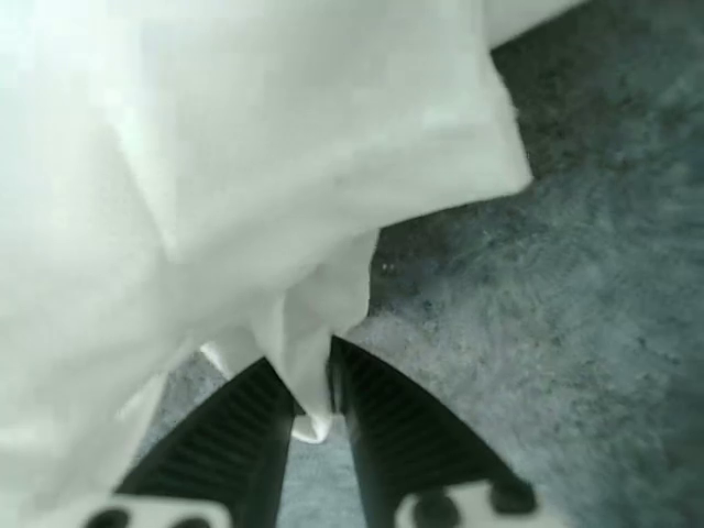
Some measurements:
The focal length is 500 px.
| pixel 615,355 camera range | 139 mm |
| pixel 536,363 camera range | 139 mm |
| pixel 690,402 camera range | 146 mm |
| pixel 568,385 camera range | 142 mm |
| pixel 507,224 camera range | 122 mm |
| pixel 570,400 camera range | 144 mm |
